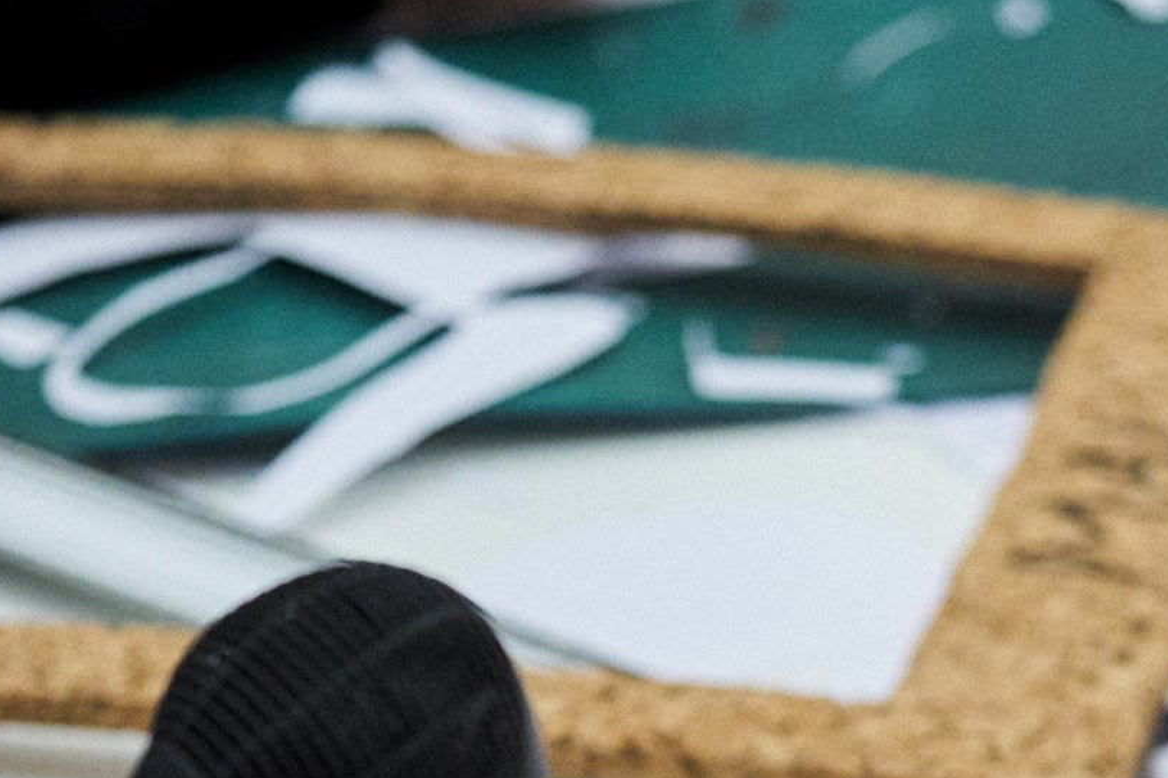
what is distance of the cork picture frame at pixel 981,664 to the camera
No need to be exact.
125 cm
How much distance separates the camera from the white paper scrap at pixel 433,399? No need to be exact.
135 cm
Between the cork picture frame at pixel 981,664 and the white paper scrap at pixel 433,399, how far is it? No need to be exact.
20 cm
